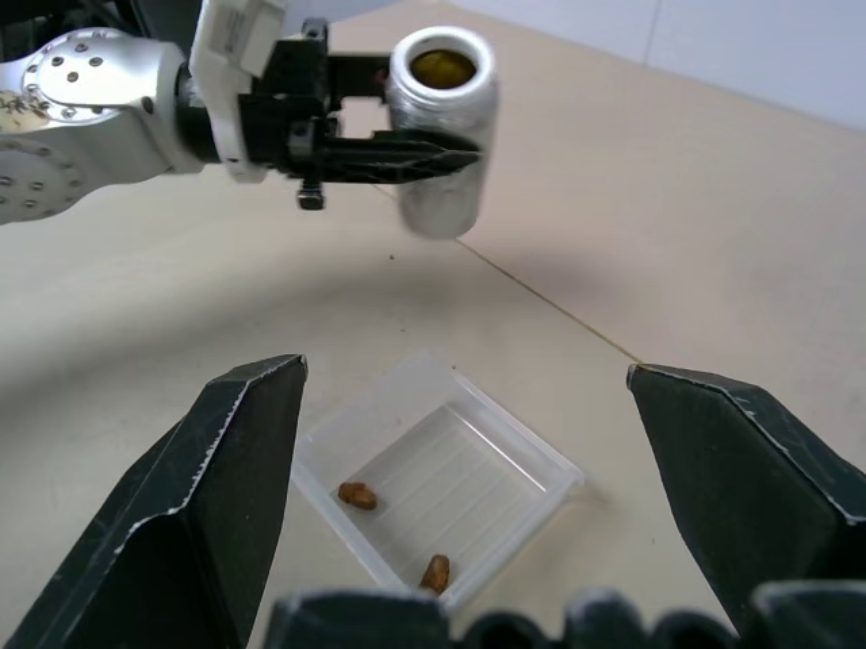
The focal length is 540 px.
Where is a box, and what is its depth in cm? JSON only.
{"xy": [441, 482], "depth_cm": 26.4}
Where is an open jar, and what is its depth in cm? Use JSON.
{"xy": [441, 123], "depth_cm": 22.8}
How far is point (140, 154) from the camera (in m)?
0.242
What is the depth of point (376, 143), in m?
0.234
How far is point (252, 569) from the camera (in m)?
0.073
